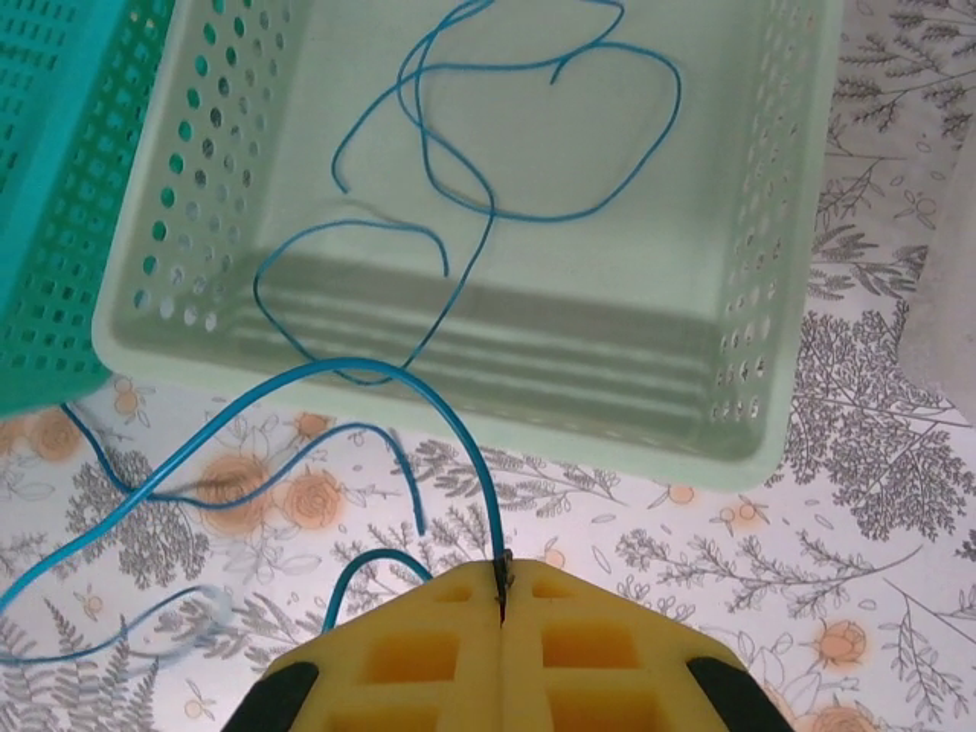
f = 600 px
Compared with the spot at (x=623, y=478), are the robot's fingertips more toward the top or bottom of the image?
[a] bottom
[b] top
[a] bottom

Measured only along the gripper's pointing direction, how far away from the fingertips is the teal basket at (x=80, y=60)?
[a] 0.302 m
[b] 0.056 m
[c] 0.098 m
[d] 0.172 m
[d] 0.172 m

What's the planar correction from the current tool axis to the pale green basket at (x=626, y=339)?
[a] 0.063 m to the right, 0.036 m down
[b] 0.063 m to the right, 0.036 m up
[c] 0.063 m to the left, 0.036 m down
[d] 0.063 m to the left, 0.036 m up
[a] 0.063 m to the right, 0.036 m down

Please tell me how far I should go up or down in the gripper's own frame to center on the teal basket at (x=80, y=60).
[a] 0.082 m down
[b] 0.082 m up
[b] 0.082 m up

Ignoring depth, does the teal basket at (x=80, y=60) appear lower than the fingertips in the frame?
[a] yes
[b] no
[b] no

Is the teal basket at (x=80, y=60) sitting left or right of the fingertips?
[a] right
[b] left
[b] left

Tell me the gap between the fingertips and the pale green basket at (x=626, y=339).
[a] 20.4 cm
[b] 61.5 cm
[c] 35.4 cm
[a] 20.4 cm

